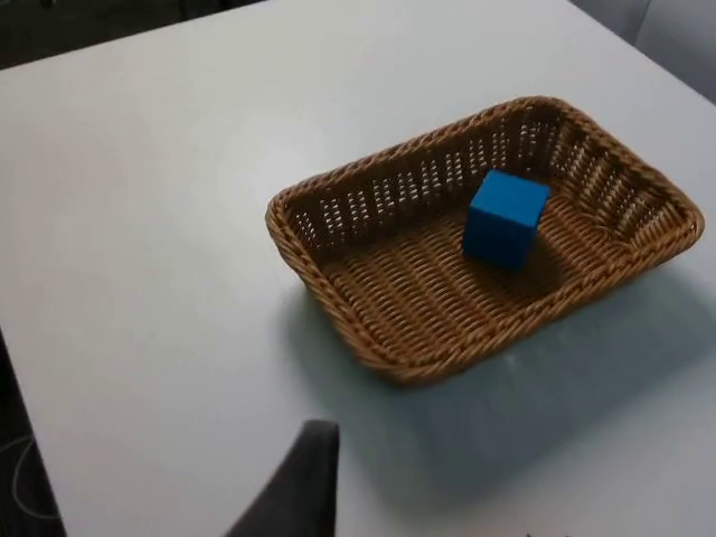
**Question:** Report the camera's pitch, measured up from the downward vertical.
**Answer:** 41°

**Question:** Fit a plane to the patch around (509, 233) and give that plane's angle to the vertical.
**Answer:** 1°

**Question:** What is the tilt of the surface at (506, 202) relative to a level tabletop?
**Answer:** 0°

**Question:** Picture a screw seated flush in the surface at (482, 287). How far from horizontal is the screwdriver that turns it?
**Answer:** 88°

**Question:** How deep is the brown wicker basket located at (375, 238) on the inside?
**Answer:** 62mm

